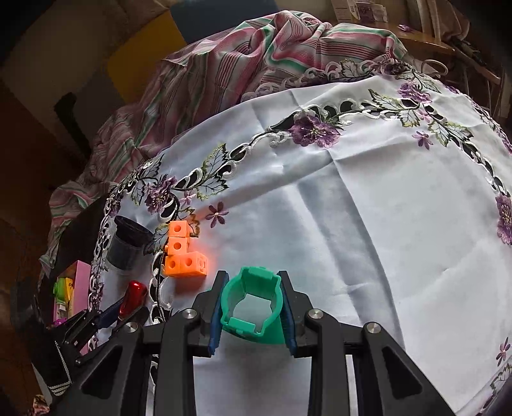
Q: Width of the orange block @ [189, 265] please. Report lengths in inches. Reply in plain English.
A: The estimated width of the orange block @ [189, 265] is 0.9 in.
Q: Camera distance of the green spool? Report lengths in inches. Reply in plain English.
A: The z-distance from the camera to the green spool is 4.2 in.
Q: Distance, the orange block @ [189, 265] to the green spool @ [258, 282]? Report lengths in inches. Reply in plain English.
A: The segment joining the orange block @ [189, 265] and the green spool @ [258, 282] has a length of 3.9 in.
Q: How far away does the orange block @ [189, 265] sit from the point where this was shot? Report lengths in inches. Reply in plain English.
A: The distance between the lens and the orange block @ [189, 265] is 7.2 in.
